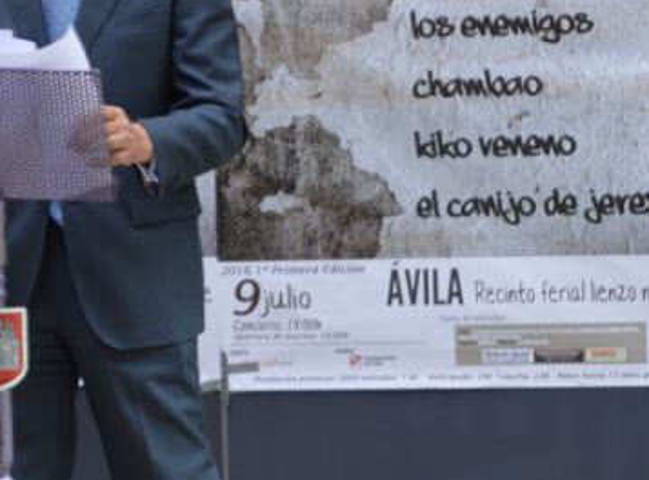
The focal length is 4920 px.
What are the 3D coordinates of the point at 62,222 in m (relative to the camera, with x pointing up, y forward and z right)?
(0.03, 8.85, -0.47)

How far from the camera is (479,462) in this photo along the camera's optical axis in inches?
428

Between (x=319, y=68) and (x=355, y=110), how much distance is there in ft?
0.40

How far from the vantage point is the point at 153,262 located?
8895 millimetres

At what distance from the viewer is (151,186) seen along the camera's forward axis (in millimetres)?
8634

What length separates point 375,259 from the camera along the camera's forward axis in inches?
429

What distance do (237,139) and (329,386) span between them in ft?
7.12

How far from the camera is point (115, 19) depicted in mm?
8843

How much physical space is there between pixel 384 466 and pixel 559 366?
0.46m

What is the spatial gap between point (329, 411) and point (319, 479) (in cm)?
15

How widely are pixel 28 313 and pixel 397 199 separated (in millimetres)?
2169

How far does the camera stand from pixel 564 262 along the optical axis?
35.3 feet

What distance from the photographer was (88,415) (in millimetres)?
11215

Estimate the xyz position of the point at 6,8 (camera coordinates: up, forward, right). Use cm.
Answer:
(42, 891, -58)

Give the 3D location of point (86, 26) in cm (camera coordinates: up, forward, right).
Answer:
(38, 885, -43)

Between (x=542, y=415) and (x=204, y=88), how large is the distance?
2.22 meters

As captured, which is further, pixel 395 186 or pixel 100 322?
pixel 395 186

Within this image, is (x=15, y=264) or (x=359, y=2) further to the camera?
(x=359, y=2)

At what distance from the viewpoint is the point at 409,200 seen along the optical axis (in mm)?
10862

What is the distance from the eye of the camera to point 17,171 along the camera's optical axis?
814 cm
